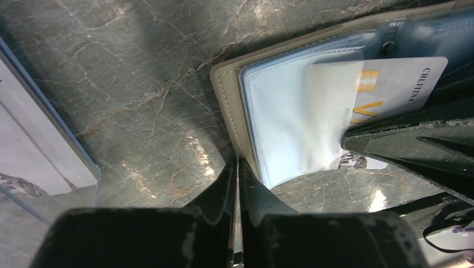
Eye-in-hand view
(1) What left-right shift would put the TCP in line with the holder at <223, 100> (metres)?
Solution: Left: 0.006 m
(2) What left-right shift would put the TCP in line with the card at <402, 84> (metres)?
Solution: Right: 0.076 m
(3) How much reach is still needed along the approach axis to get level with the card at <402, 84> (metres)?
Solution: 0.006 m
